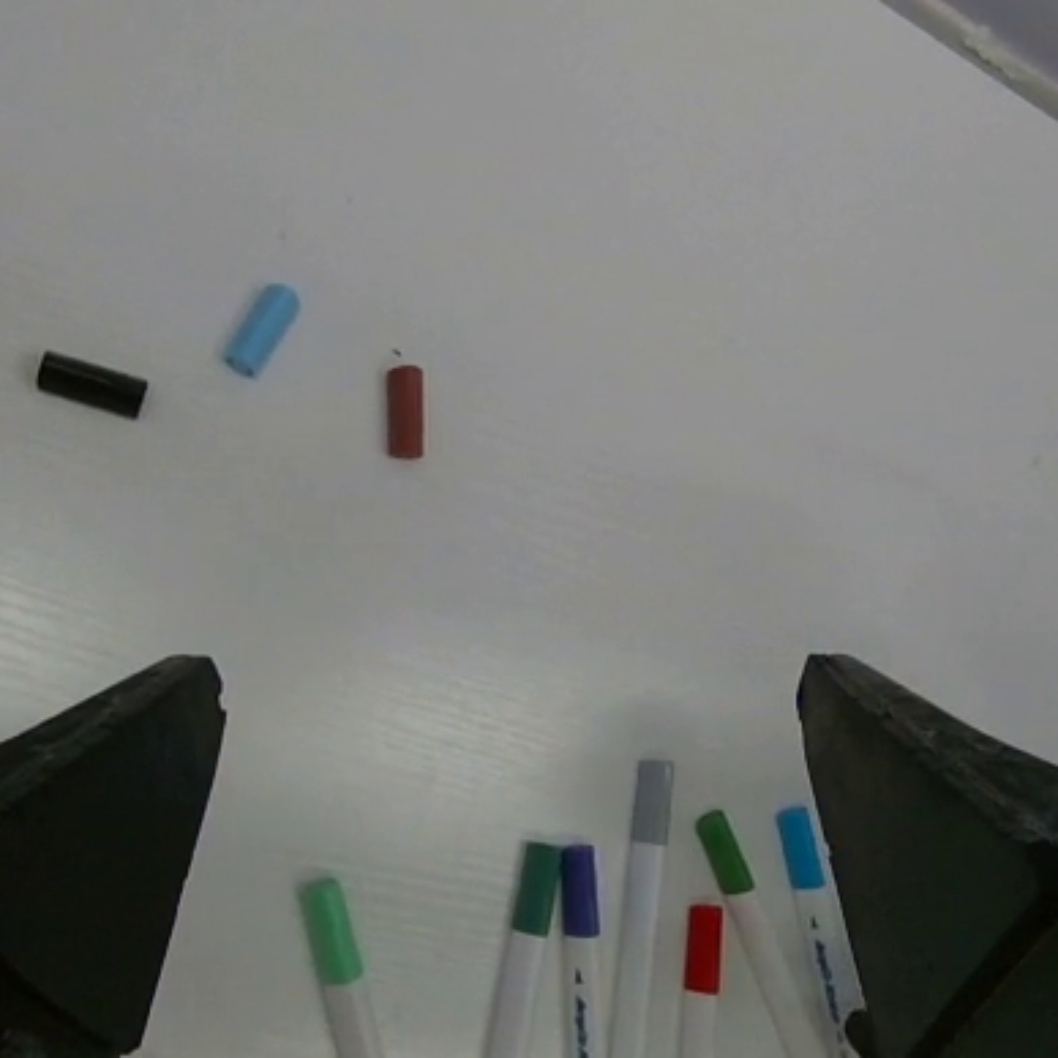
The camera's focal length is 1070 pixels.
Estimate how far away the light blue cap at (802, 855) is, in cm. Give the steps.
True size ~ 3.3 cm
Endpoints: (791, 809), (812, 891)
Size in the image = sqrt((812 - 791)**2 + (891 - 809)**2) = 85 px
Distance from the camera = focal length * true size / size in the image = 1070 * 3.3 / 85 = 41.5 cm
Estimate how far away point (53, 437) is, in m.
0.32
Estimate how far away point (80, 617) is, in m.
0.31
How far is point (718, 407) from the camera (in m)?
0.43
